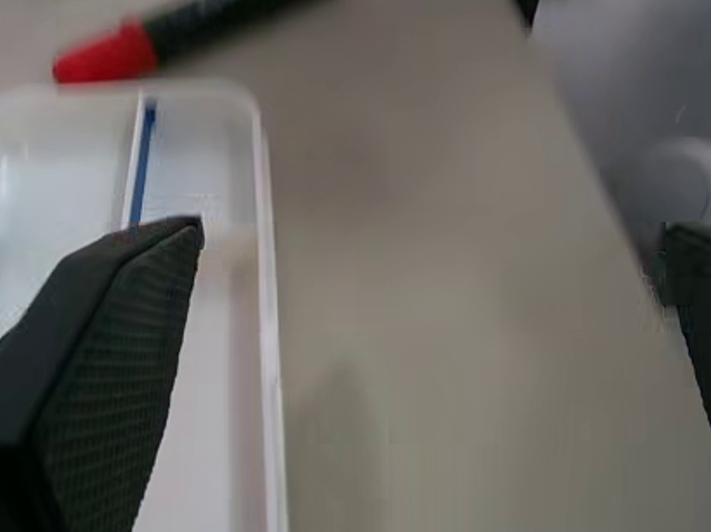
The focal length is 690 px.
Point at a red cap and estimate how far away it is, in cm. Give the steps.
Location: (117, 56)
Endpoints: (65, 83), (149, 41)
Size in the image = √((149 - 65)² + (83 - 41)²) = 94 px
Actual size ≈ 3.2 cm
Depth = focal length · actual size / size in the image = 690 · 3.2 / 94 = 23.5 cm
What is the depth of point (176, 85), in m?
0.24
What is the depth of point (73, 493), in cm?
6.1
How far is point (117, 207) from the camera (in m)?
0.20
